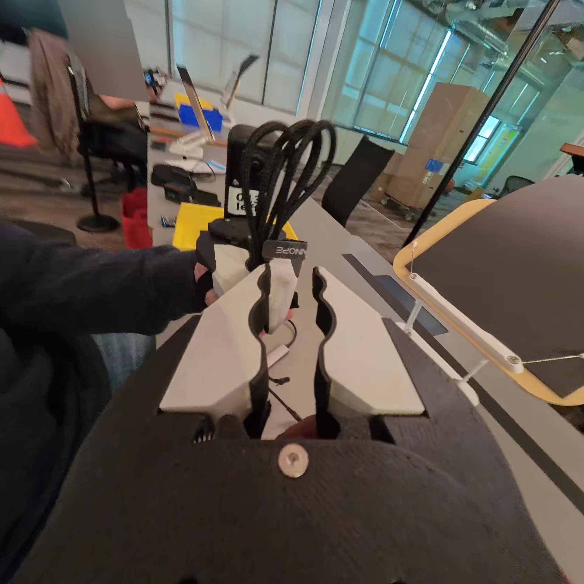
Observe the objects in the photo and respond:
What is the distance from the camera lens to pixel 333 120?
15.982 ft

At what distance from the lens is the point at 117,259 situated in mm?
279

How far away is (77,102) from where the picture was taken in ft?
4.458

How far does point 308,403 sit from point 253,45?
5547 mm

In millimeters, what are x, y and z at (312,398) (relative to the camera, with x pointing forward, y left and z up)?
(415, -34, -180)

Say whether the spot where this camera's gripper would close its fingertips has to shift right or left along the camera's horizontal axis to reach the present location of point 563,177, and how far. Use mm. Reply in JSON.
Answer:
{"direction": "right", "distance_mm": 563}

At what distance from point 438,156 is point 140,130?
11.500ft

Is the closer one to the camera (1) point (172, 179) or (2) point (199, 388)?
(2) point (199, 388)

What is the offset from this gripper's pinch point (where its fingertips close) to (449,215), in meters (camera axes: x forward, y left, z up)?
(0.353, -0.325, 0.142)

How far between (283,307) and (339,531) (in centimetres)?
12.2

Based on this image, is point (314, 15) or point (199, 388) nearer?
point (199, 388)

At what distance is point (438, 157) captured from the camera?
130.41 inches

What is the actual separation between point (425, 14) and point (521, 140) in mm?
2834

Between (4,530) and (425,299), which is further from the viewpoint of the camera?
(425,299)

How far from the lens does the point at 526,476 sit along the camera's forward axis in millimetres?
404

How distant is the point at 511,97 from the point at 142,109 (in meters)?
5.456

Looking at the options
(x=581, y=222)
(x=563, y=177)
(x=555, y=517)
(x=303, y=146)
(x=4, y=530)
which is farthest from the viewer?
(x=563, y=177)

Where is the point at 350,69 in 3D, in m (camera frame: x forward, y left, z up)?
(4.519, -1.074, 4.099)

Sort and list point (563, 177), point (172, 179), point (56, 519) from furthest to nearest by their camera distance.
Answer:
point (172, 179) → point (563, 177) → point (56, 519)

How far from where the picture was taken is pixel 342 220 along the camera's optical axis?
135.9 cm

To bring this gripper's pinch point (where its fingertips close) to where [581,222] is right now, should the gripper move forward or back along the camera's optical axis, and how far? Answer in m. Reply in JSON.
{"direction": "forward", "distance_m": 0.258}

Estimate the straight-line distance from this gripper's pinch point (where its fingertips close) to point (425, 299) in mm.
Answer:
384

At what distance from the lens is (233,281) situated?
0.163 m

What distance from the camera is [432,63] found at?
16.215ft

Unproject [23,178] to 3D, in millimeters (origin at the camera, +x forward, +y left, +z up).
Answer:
(2008, 2200, 931)

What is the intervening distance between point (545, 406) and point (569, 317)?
329mm

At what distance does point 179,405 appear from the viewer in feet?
0.208
